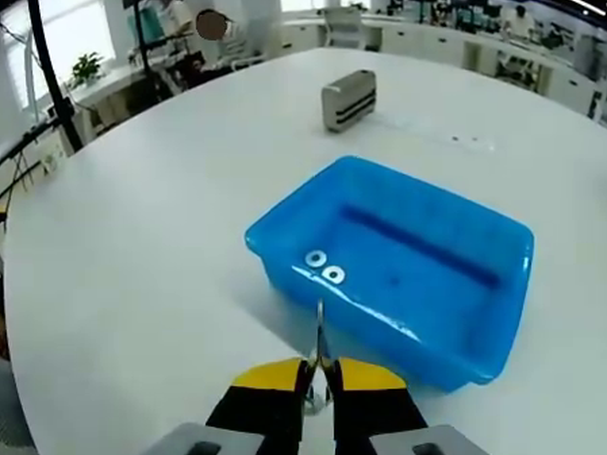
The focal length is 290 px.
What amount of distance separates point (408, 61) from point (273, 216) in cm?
81.6

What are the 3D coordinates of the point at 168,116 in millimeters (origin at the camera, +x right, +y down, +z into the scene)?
(-291, -234, 531)

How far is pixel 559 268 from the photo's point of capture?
7.24 inches

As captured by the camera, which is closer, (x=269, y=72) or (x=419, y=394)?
(x=419, y=394)

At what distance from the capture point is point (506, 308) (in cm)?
13.3

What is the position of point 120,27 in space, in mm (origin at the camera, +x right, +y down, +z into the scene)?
(-2602, -2759, 2652)

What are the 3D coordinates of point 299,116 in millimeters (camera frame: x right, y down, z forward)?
(-8, -178, 436)

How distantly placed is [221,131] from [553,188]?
49.3cm

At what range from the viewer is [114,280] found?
0.740 feet

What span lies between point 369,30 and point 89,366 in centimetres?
300.9

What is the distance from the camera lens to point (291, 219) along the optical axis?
20.5 cm

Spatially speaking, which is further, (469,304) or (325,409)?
(469,304)

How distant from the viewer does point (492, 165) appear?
0.303 metres

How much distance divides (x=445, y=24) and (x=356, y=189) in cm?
566.7

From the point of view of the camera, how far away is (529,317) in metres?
0.160

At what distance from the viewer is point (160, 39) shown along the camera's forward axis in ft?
4.099

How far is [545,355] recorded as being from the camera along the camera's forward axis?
0.135m

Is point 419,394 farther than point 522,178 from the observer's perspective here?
No

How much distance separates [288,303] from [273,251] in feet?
0.178

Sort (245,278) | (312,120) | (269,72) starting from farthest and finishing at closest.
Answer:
(269,72)
(312,120)
(245,278)

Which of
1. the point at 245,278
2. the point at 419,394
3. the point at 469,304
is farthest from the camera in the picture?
the point at 245,278

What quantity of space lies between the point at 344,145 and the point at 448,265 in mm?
213

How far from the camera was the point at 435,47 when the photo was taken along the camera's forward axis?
1862 mm
